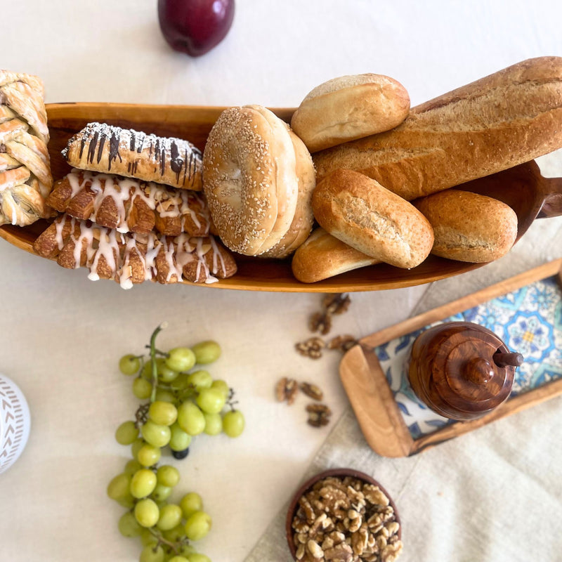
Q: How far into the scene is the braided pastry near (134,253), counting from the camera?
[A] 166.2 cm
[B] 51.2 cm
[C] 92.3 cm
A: [B]
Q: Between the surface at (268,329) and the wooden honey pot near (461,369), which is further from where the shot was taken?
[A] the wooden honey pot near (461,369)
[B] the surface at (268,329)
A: [B]
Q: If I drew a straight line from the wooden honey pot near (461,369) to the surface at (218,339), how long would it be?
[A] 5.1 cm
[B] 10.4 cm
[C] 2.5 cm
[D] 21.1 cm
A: [D]
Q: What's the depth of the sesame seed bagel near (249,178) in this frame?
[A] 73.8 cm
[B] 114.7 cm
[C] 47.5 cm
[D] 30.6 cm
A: [C]
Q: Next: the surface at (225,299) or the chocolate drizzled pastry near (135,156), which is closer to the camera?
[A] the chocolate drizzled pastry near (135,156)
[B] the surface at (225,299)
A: [A]
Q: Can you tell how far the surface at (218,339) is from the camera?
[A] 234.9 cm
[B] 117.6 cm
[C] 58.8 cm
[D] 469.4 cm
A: [C]
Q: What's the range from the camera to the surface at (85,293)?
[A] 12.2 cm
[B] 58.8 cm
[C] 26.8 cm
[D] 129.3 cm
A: [B]
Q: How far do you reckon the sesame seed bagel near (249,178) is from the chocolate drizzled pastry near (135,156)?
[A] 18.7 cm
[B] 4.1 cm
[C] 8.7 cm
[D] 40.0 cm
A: [C]
